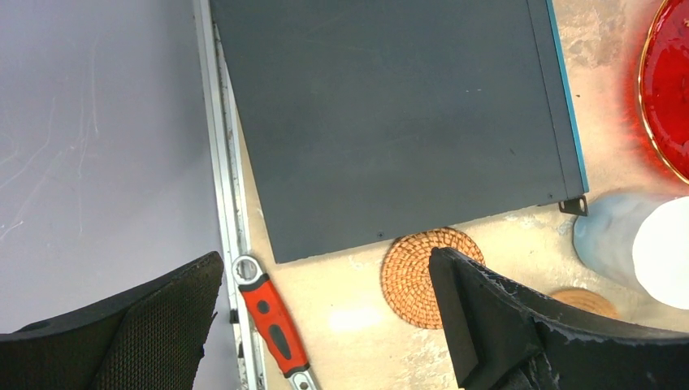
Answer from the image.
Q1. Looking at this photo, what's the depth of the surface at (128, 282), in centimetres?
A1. Approximately 26.0 cm.

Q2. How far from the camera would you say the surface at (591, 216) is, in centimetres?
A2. Approximately 32.3 cm.

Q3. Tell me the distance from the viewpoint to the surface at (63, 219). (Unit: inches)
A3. Approximately 8.4 in.

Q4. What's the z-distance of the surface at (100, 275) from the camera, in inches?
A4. Approximately 9.3 in.

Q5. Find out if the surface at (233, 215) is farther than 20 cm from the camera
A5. Yes.

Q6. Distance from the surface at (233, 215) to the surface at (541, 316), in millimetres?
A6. Approximately 352 mm.

